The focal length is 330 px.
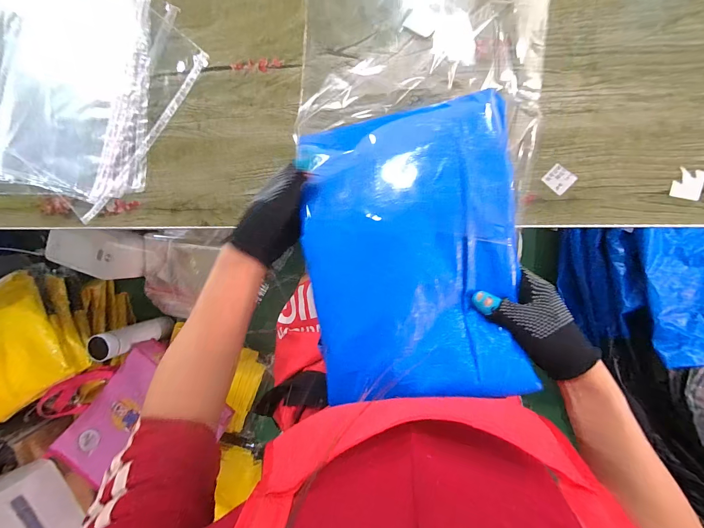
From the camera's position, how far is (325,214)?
1.079ft

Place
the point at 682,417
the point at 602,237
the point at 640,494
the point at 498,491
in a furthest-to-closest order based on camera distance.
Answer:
the point at 602,237, the point at 682,417, the point at 640,494, the point at 498,491

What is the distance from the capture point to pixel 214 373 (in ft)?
1.142

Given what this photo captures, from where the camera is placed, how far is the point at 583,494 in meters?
0.216

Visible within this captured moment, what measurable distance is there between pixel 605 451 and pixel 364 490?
10.13 inches

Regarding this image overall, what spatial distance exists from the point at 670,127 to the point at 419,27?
309 mm

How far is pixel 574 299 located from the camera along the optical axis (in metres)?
0.749

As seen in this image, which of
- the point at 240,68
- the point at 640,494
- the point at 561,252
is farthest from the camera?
the point at 561,252

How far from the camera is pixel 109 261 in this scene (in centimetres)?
84.7

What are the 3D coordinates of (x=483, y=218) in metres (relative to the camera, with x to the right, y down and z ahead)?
(0.131, -0.046, 0.325)

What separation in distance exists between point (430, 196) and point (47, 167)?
1.881ft

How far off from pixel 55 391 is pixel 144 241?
0.398 meters

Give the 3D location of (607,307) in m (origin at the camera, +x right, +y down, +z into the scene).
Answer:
(0.535, 0.091, 0.680)

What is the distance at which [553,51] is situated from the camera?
38.3 cm

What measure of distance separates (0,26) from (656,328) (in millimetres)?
1216

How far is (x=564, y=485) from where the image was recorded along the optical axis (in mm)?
222

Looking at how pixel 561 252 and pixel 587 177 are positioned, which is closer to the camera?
pixel 587 177

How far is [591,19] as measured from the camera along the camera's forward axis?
377mm

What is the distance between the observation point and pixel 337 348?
1.068 feet

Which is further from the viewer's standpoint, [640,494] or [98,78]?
[98,78]

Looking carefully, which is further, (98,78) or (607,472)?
(98,78)

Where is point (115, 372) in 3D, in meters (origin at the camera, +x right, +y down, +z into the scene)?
(-0.606, 0.277, 0.833)

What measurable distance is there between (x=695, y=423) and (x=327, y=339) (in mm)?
694
